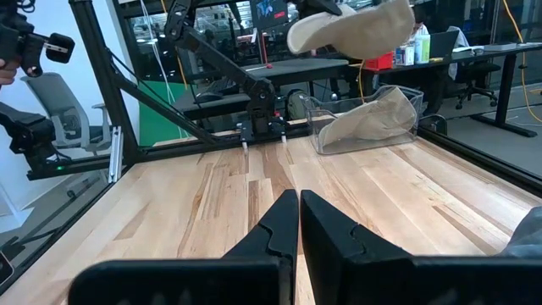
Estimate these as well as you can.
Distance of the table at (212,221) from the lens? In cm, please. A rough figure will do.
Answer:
44 cm
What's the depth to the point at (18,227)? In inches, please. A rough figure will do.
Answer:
96 in
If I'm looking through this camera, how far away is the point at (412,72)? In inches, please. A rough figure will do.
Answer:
114 in
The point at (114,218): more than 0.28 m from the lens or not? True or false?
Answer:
true
